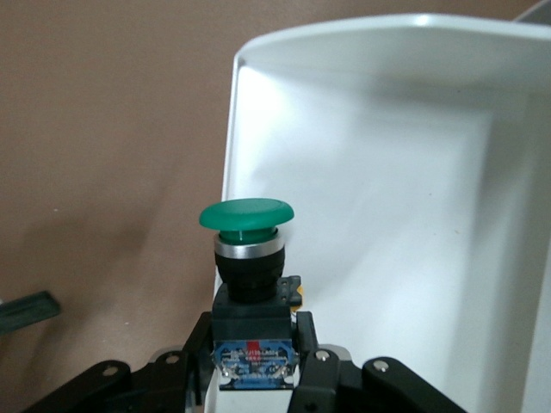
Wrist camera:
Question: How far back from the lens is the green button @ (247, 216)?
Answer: Around 13.7 cm.

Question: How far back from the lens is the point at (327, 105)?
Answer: Around 19.0 cm.

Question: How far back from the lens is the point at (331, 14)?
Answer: Around 25.5 cm.

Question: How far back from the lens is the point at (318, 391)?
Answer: Around 9.0 cm.

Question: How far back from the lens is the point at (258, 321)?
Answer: Around 13.5 cm.

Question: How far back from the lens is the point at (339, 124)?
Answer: Around 19.4 cm.

